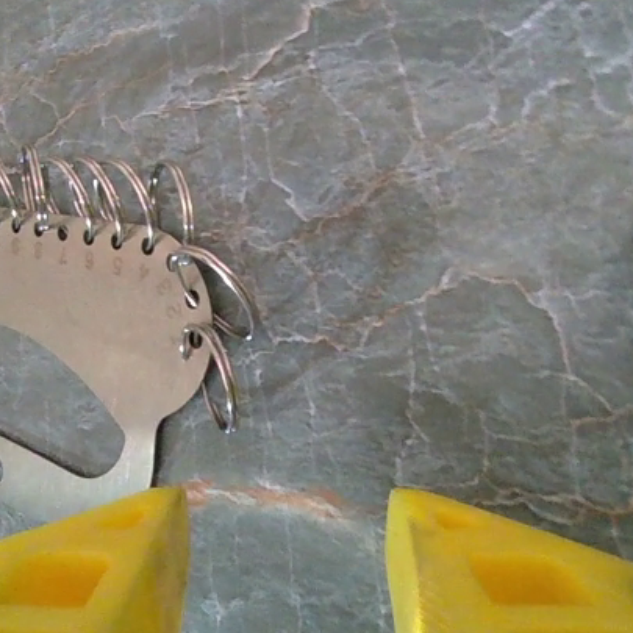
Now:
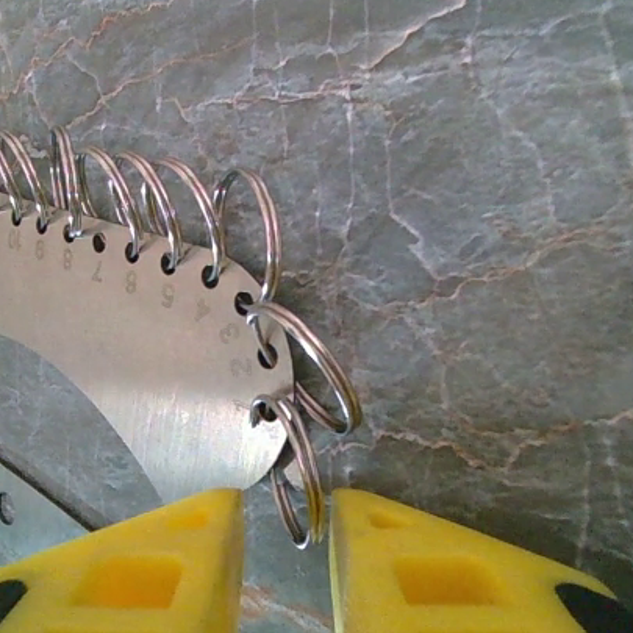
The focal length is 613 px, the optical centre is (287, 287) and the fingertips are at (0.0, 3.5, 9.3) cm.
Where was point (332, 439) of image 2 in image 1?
[244, 351]
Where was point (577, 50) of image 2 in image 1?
[378, 54]
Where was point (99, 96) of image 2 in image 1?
[57, 119]
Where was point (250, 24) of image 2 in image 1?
[167, 55]
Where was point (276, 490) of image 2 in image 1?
[207, 399]
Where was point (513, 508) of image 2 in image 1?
[367, 374]
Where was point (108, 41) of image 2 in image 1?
[62, 77]
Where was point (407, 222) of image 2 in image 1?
[283, 184]
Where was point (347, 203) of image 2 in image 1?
[243, 176]
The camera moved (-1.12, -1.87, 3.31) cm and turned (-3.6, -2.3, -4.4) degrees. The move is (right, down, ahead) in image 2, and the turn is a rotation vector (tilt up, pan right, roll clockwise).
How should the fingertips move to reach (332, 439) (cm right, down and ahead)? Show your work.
Same point in image 1: (244, 351)
Lens distortion: small
Without the rotation = (244, 351) rotated by (3.6, 2.3, 4.4) degrees = (266, 310)
Disparity in y = 310 − 439 = -129 px
Pixels from centre = 310 − 287 = 23 px
Depth = (focal length × move down − pixels from centre × move ahead) ÷ disparity = (613 × (-1.87) − 23 × 3.31) ÷ (-129) = (-1146.31 − 76.13) ÷ (-129) = -1222.44 ÷ (-129) = 9.5 cm
Right of the camera = (x − centre x) × depth ÷ focal length = (332 − 287) × 9.5 ÷ 613 = 0.7 cm
Down from the camera = (y − centre y) × depth ÷ focal length = (439 − 287) × 9.5 ÷ 613 = 2.4 cm
Offset = (right, down, depth) − fingertips = (0.7, 2.4, 9.5) − (0.0, 3.5, 9.3) = (0.7, -1.1, 0.2) cm
Would closing now pinch that exact spot? maybe
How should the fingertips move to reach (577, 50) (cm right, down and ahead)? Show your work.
Same point in image 1: (378, 54)
Lens distortion: small
Without the rotation = (378, 54) rotated by (3.6, 2.3, 4.4) degrees = (426, 16)
Disparity in x = 426 − 577 = -151 px
Pixels from centre = 426 − 287 = 139 px
Depth = (focal length × move right − pixels from centre × move ahead) ÷ disparity = (613 × (-1.12) − 139 × 3.31) ÷ (-151) = (-686.56 − 460.09) ÷ (-151) = -1146.65 ÷ (-151) = 7.6 cm
Right of the camera = (x − centre x) × depth ÷ focal length = (577 − 287) × 7.6 ÷ 613 = 3.6 cm
Down from the camera = (y − centre y) × depth ÷ focal length = (50 − 287) × 7.6 ÷ 613 = -2.9 cm
Offset = (right, down, depth) − fingertips = (3.6, -2.9, 7.6) − (0.0, 3.5, 9.3) = (3.6, -6.4, -1.7) cm
Would closing now pinch that exact spot? no
